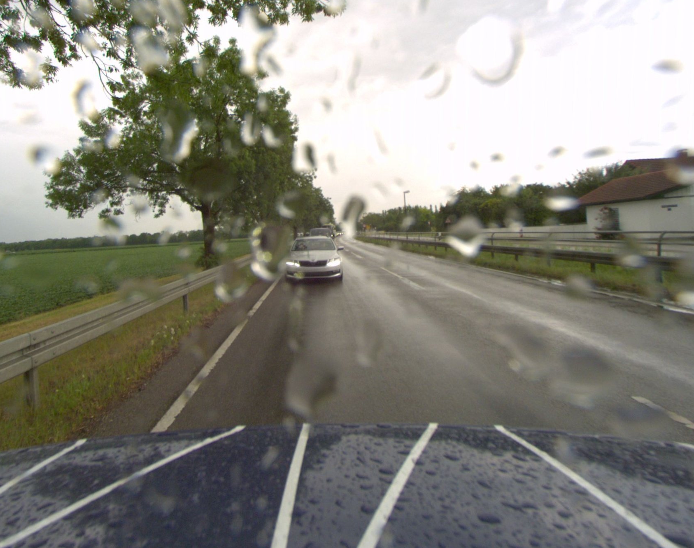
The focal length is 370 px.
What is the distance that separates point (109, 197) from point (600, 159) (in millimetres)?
40699

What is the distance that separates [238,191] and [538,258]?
16.6 m

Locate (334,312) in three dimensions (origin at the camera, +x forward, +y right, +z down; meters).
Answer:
(7.88, -0.31, 0.77)

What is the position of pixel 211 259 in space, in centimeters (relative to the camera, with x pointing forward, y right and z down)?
(2001, -758, -79)

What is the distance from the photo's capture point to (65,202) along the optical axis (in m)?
14.4

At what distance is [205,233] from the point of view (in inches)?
791

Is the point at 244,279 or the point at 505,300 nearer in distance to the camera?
the point at 505,300

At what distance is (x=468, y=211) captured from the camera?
45.0 m

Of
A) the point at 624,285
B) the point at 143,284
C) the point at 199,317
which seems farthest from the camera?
the point at 143,284

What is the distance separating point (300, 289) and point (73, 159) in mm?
12200

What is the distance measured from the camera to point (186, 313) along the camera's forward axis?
6.99 metres

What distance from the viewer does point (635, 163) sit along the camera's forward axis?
38287 mm

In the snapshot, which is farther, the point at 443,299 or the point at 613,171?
the point at 613,171

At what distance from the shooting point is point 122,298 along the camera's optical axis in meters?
15.7

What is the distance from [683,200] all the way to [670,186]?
1082 millimetres

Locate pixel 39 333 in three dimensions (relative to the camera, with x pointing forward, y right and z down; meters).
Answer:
(10.16, -8.96, 1.75)

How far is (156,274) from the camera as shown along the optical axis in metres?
26.6

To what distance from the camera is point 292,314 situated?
7710mm

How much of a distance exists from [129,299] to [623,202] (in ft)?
105

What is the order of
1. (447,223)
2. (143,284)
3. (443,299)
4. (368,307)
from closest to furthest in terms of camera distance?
(368,307) → (443,299) → (143,284) → (447,223)

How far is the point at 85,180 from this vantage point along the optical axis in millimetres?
15545

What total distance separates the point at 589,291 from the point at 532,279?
247 centimetres

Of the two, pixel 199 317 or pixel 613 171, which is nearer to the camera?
pixel 199 317
